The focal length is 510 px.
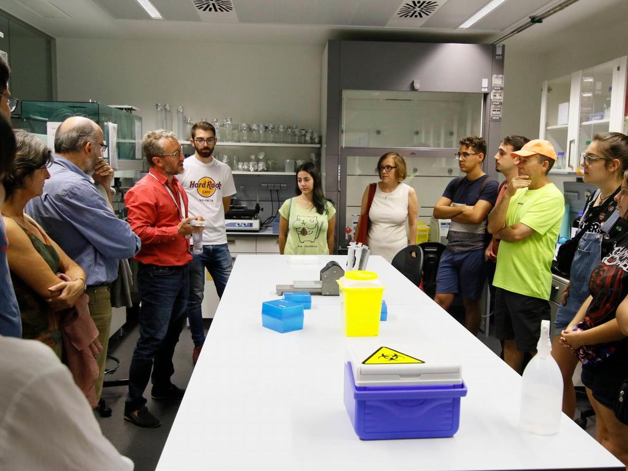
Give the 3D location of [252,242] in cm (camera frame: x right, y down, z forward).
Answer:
(-57, 7, 466)

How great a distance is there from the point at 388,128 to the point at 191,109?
2.03m

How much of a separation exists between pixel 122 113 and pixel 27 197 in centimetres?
282

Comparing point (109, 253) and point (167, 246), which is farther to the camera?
point (167, 246)

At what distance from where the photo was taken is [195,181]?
3.54 m

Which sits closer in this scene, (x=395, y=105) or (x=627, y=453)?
(x=627, y=453)

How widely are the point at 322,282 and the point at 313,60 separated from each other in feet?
11.4

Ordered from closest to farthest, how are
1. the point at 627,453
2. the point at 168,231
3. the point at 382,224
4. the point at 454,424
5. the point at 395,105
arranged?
the point at 454,424, the point at 627,453, the point at 168,231, the point at 382,224, the point at 395,105

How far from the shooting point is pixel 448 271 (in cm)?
351

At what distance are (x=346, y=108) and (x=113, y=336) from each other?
2805 mm

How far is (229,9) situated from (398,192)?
1.95 meters

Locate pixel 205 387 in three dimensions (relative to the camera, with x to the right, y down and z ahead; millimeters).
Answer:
(-295, 415, 1384)

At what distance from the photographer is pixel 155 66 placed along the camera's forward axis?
516 centimetres

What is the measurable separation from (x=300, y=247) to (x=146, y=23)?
2.53 m

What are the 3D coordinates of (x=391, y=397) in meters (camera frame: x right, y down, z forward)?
(0.17, 0.36, 1.12)

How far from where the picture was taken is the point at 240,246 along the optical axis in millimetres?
4642

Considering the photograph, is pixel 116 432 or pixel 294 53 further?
pixel 294 53

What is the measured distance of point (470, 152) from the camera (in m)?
3.48

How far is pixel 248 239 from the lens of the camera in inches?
183

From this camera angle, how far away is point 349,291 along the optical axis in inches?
67.5

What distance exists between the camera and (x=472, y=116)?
4.73 m

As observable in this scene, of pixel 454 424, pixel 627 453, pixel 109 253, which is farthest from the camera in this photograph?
pixel 109 253

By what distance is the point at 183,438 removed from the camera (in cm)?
112
